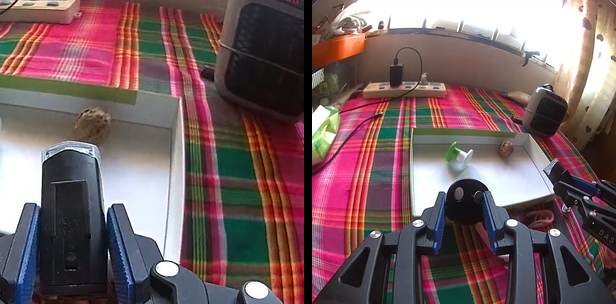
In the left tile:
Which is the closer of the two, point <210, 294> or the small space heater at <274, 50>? Point <210, 294>
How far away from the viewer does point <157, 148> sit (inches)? 9.8 inches
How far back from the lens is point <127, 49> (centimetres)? 37.1 centimetres
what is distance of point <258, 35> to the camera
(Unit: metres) 0.255 metres
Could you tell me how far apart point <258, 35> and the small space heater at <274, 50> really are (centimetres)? 2.0 centimetres
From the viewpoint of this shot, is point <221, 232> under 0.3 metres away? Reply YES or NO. YES
